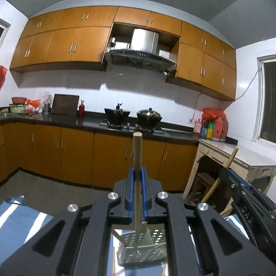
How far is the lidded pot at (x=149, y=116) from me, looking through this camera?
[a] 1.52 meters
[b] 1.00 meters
[a] 1.52 meters
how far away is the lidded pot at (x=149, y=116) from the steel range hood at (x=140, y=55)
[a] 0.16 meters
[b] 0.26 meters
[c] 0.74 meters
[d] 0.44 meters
[c] 0.74 meters
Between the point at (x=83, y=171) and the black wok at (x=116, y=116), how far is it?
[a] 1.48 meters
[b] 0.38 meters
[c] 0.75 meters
[c] 0.75 meters
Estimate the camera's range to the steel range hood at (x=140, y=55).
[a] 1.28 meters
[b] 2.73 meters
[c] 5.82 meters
[a] 1.28 meters
